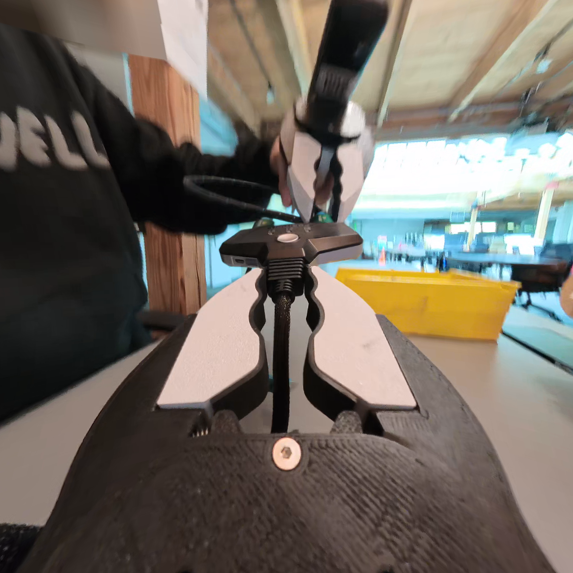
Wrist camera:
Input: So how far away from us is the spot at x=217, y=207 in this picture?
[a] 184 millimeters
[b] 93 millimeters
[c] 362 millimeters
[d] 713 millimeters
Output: [c] 362 millimeters
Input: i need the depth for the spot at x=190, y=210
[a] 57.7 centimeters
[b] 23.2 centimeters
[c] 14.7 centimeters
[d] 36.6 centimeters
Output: [d] 36.6 centimeters
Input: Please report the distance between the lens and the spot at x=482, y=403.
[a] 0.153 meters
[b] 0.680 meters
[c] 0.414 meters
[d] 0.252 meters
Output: [d] 0.252 meters
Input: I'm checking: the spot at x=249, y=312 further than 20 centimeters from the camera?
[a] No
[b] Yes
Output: [a] No
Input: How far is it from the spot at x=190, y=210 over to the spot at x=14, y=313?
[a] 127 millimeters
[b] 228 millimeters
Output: [b] 228 millimeters
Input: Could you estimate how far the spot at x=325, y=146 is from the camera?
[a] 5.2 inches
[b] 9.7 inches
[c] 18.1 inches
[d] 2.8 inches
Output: [b] 9.7 inches
